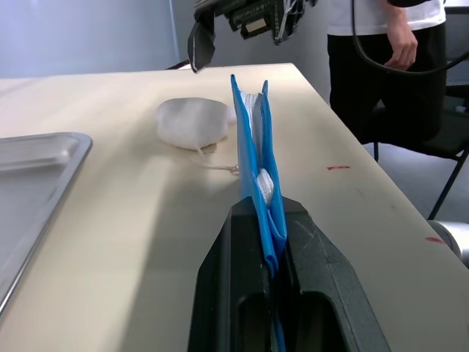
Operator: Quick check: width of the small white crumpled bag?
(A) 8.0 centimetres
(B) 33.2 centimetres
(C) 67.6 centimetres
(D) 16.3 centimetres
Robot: (A) 8.0 centimetres
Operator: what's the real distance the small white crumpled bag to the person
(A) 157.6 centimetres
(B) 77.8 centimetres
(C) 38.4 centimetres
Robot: (B) 77.8 centimetres
